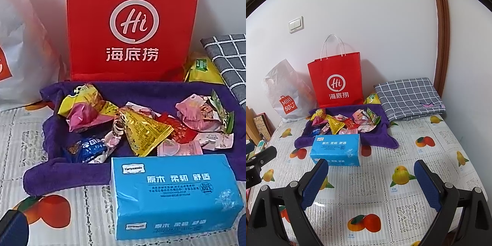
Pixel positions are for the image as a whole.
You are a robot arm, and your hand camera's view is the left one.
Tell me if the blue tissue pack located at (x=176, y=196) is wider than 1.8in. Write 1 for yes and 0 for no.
1

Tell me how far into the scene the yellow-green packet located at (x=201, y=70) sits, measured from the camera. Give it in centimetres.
Around 55.4cm.

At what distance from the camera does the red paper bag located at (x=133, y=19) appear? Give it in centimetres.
Estimated at 44.0cm.

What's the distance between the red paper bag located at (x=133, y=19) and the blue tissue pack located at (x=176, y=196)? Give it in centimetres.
30.4cm

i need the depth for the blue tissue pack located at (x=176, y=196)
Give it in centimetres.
The depth is 30.6cm.

